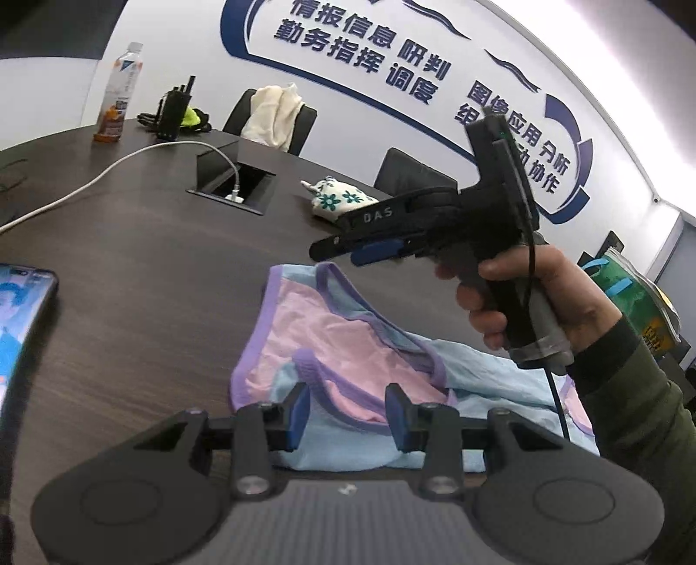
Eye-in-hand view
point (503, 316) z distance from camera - 0.21 m
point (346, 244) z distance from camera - 0.24 m
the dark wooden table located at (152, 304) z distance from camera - 0.20 m
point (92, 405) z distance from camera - 0.12 m
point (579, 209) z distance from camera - 2.83 m
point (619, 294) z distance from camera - 0.64 m
